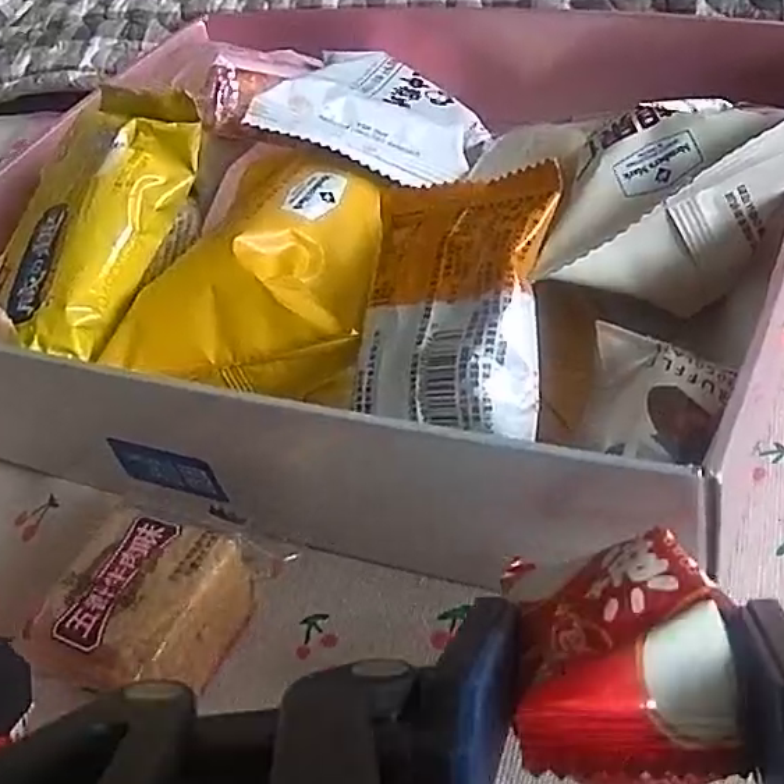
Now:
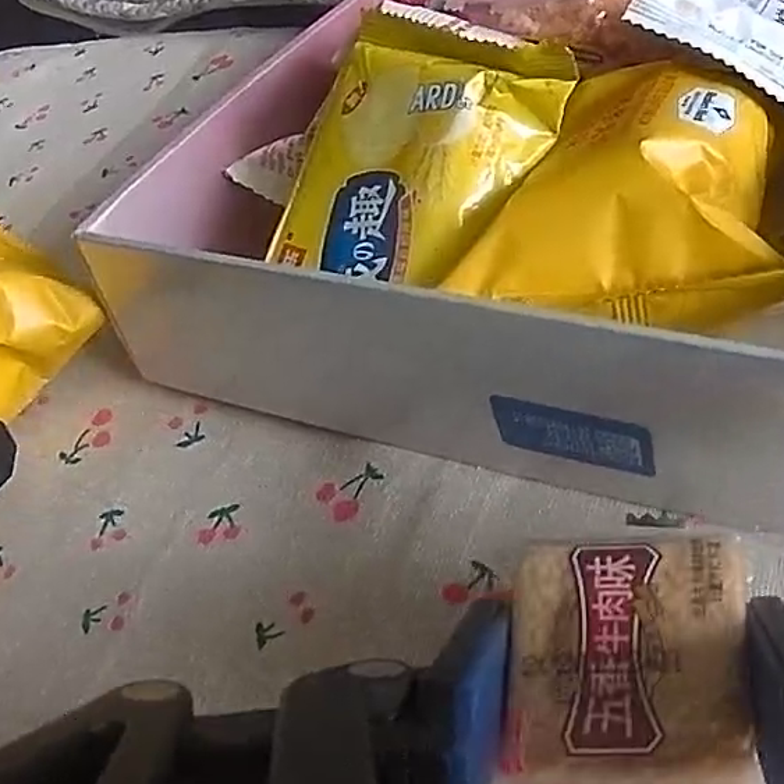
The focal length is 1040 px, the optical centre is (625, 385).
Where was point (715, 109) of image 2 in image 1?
[319, 194]
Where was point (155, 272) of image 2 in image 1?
out of view
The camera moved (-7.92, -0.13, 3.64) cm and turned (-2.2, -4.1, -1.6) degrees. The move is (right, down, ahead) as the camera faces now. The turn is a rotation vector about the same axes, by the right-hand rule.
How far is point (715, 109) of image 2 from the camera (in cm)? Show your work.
Match in image 1: (319, 194)
Lens distortion: too large to triangulate
Estimated depth ~ 22.5 cm
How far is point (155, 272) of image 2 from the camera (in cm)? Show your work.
Match in image 1: out of view, so can't triangulate
Estimated depth ~ 21.0 cm
